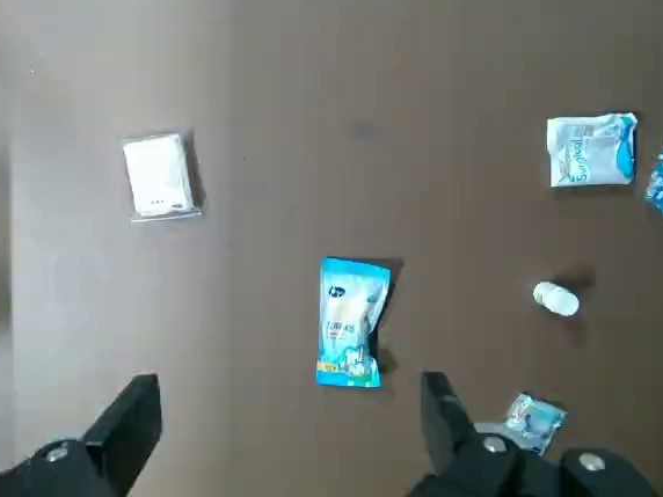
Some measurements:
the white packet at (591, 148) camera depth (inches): 22.7
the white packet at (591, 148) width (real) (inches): 4.1
